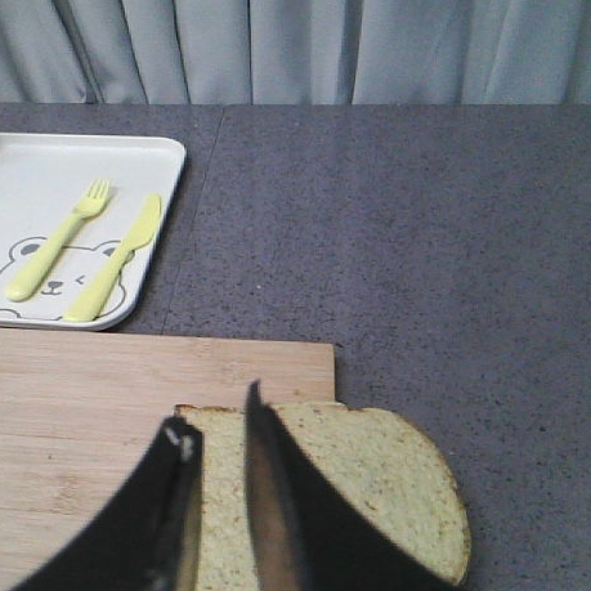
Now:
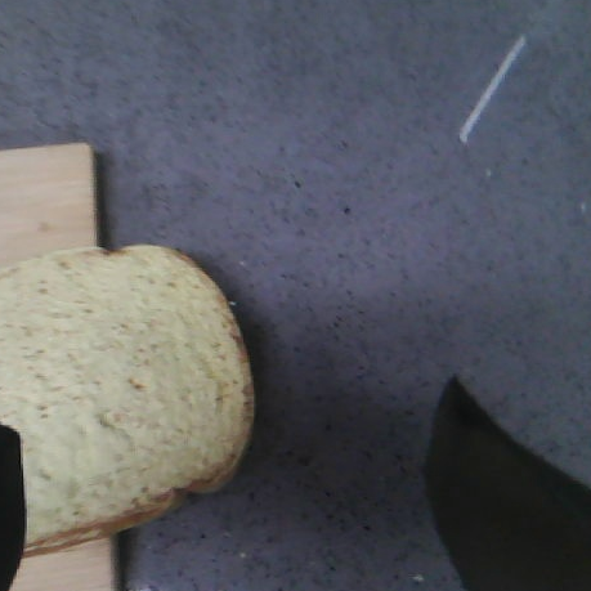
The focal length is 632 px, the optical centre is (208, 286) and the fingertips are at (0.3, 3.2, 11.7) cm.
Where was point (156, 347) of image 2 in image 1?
[387, 482]
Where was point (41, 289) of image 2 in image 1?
[300, 424]
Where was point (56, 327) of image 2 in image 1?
[310, 452]
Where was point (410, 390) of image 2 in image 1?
out of view
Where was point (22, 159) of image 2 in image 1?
[283, 347]
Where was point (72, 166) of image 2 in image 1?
[319, 357]
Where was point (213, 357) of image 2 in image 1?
[435, 499]
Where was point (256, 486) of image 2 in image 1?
out of view
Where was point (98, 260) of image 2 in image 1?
[343, 413]
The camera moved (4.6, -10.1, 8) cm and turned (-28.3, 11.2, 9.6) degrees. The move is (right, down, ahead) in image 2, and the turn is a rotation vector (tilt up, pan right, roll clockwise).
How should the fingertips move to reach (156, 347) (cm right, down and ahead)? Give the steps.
Match in image 1: (387, 482)
Lens distortion: small
With the camera's turn undone = (387, 482) rotated by (28.3, -11.2, -9.6) degrees = (258, 141)
Parallax in y = 141 - 347 = -206 px
Pixels from centre = 141 - 286 = -145 px
Depth = (focal length × move down - pixels from centre × move ahead) / parallax = (632 × (-10.1) - (-145) × 8) / (-206) = (-6383.2 - (-1160)) / (-206) = -5223.2 / (-206) = 25.4 cm
Right of the camera = (x - centre x) × depth / focal length = (156 - 208) × 25.4 / 632 = -2.1 cm
Down from the camera = (y - centre y) × depth / focal length = (347 - 286) × 25.4 / 632 = 2.5 cm
From the fingertips = (right, down, depth) - fingertips = (-2.1, 2.5, 25.4) - (0.3, 3.2, 11.7) = (-2.4, -0.7, 13.7) cm
If I closed now, would that point be between the fingertips? no
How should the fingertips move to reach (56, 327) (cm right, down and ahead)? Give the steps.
Match in image 1: (310, 452)
Lens distortion: small
With the camera's turn undone = (310, 452) rotated by (28.3, -11.2, -9.6) degrees = (183, 125)
Parallax in y = 125 - 327 = -202 px
Pixels from centre = 125 - 286 = -161 px
Depth = (focal length × move down - pixels from centre × move ahead) / parallax = (632 × (-10.1) - (-161) × 8) / (-202) = (-6383.2 - (-1288)) / (-202) = -5095.2 / (-202) = 25.2 cm
Right of the camera = (x - centre x) × depth / focal length = (56 - 208) × 25.2 / 632 = -6.1 cm
Down from the camera = (y - centre y) × depth / focal length = (327 - 286) × 25.2 / 632 = 1.6 cm
From the fingertips = (right, down, depth) - fingertips = (-6.1, 1.6, 25.2) - (0.3, 3.2, 11.7) = (-6.4, -1.6, 13.5) cm
If I closed now, would that point be between the fingertips? no
